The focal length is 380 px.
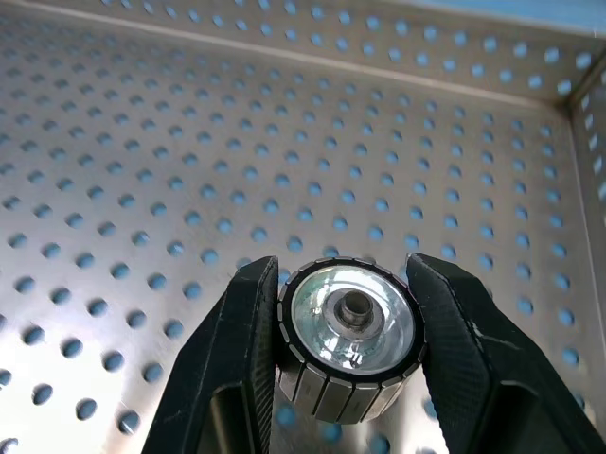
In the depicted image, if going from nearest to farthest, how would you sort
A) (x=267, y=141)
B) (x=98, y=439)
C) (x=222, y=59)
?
(x=98, y=439) < (x=267, y=141) < (x=222, y=59)

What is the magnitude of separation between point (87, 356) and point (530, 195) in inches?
7.97

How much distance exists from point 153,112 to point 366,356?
17.8 cm

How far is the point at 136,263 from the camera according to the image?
0.494ft

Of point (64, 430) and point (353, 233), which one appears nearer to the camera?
point (64, 430)

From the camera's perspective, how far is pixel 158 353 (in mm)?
132

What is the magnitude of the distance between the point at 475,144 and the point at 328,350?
0.530ft

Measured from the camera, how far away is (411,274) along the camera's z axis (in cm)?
9.6

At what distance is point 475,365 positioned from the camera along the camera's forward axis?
0.060 metres

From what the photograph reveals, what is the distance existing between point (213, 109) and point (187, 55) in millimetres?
53

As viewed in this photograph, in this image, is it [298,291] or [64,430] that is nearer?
[298,291]

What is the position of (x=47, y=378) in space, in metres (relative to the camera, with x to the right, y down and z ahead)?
(-0.086, 0.052, 0.125)

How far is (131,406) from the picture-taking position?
0.122 metres

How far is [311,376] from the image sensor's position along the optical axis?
7.6 centimetres

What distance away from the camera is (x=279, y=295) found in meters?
0.087

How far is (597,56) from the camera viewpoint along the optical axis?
189 millimetres

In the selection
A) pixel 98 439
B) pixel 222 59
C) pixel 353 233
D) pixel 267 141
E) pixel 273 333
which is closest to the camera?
pixel 273 333

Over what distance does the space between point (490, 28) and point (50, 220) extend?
23.5 cm

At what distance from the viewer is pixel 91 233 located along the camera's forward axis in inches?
6.19

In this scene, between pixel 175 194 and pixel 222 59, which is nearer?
pixel 175 194

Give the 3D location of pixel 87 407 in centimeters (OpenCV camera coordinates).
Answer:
(-7.0, 5.9, 12.1)

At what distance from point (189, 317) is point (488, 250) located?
0.128 meters

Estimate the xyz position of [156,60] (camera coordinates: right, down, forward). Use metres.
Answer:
(-0.087, -0.102, 0.225)
